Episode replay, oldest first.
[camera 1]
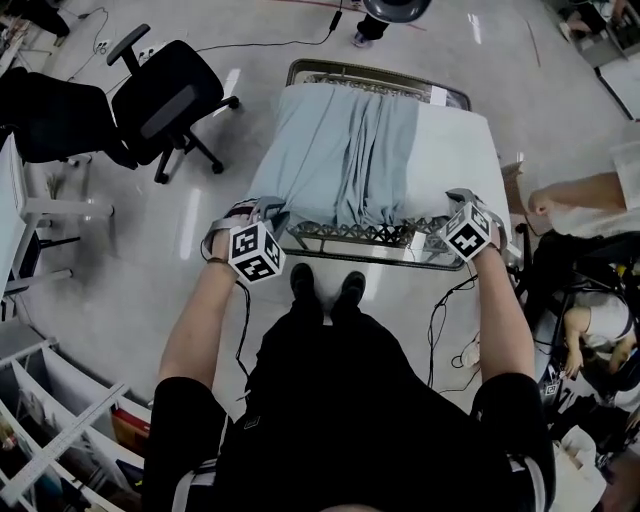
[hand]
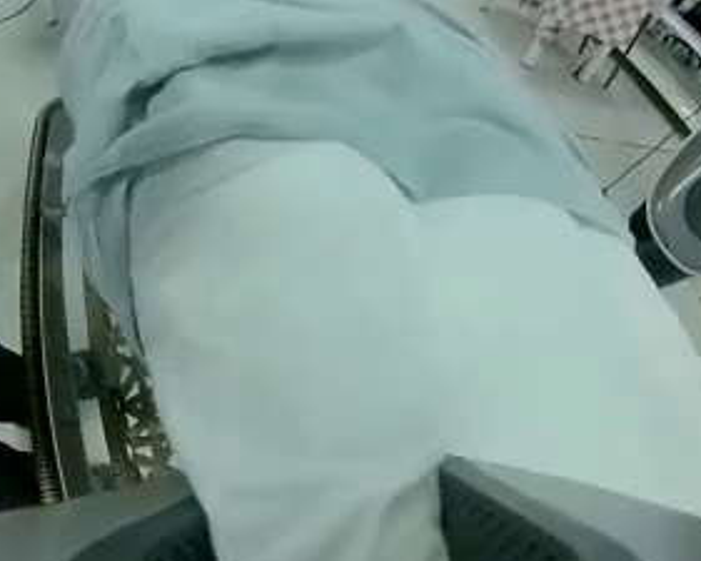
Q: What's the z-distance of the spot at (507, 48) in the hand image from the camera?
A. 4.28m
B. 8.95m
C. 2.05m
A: C. 2.05m
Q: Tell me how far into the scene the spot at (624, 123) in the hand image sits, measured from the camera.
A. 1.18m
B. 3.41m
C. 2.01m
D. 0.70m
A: C. 2.01m
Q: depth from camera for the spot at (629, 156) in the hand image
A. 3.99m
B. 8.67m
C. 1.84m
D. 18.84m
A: C. 1.84m
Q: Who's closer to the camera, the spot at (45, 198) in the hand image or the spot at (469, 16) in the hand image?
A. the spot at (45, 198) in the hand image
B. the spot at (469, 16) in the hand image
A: A. the spot at (45, 198) in the hand image
